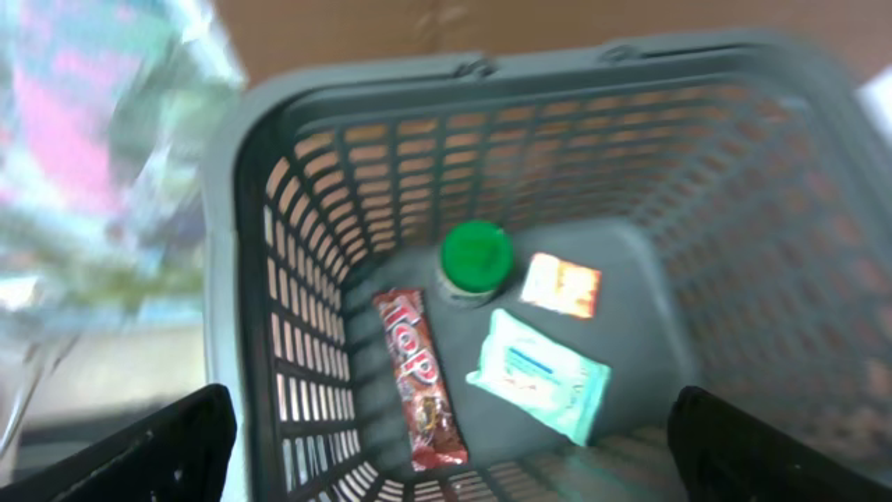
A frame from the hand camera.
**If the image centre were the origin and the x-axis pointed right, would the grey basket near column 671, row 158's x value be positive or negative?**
positive

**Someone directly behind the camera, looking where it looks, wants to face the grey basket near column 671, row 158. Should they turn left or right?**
right

